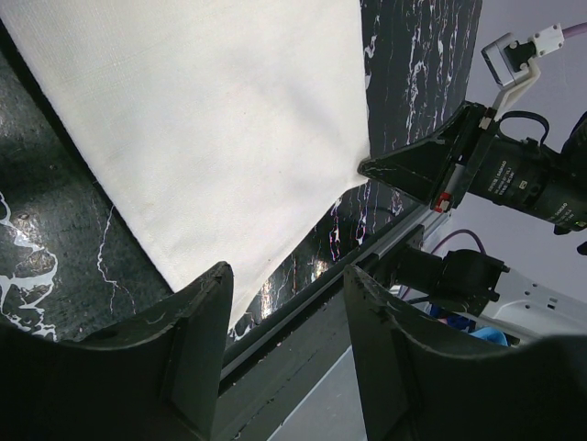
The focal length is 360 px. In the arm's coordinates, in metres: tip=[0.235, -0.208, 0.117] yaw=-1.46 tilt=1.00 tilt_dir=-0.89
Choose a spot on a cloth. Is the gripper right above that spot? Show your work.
Cloth: at (215, 115)
Going straight down, the gripper lands at: (148, 212)
Error right in the image ≈ 0.053 m
Error up in the image ≈ 0.050 m
Image right, in the arm's axes = (cos(yaw), sin(yaw)) = (cos(-1.46), sin(-1.46)) = (0.111, -0.994)
Image up, in the arm's axes = (-sin(yaw), cos(yaw)) = (0.994, 0.111)
Move = error right * image right + error up * image up = 0.053 * (0.111, -0.994) + 0.050 * (0.994, 0.111) = (0.056, -0.047) m
New position = tip + move = (0.235, -0.208) + (0.056, -0.047) = (0.291, -0.255) m
Length of the move = sqrt(0.056^2 + (-0.047)^2) = 0.073 m
Lined up (within 0.02 m)? 0.073 >= 0.02, so no
